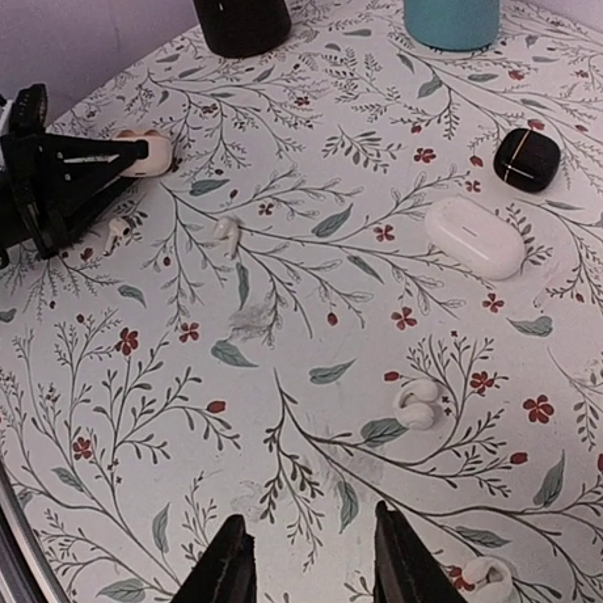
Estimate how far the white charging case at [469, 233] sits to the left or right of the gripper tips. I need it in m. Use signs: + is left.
-0.09
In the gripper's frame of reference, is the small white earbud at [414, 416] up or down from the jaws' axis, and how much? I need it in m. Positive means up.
-0.06
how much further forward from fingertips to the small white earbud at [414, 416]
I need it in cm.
11
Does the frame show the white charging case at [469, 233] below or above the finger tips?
above
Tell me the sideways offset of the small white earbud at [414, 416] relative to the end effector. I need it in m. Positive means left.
-0.05
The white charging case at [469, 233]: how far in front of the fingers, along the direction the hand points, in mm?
178
